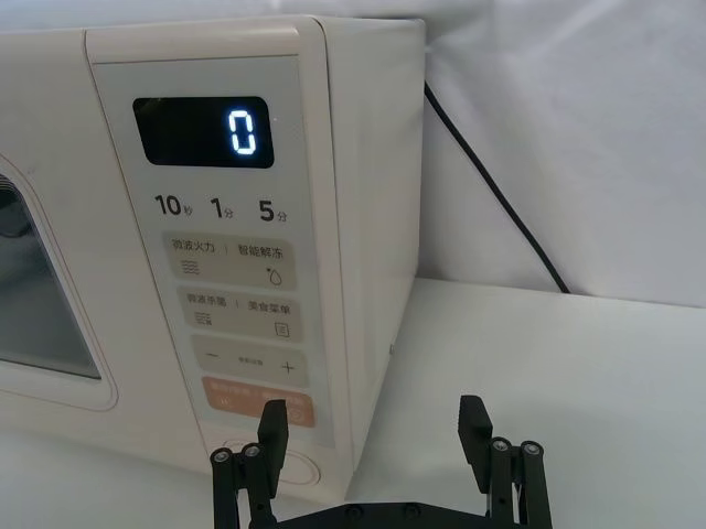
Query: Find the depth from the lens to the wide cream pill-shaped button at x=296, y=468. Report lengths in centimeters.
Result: The camera sees the wide cream pill-shaped button at x=296, y=468 at a depth of 23.6 cm.
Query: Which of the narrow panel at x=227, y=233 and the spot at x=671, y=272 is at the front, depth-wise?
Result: Of the narrow panel at x=227, y=233 and the spot at x=671, y=272, the lower depth value goes to the narrow panel at x=227, y=233.
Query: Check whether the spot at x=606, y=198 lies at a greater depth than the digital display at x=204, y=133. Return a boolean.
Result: True
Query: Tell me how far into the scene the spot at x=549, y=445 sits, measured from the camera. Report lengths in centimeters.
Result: Relative to the camera, the spot at x=549, y=445 sits at a depth of 28.9 cm.
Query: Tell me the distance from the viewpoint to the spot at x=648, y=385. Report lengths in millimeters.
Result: The estimated depth of the spot at x=648, y=385 from the camera is 331 mm.
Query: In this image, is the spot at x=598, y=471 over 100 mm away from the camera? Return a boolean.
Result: True
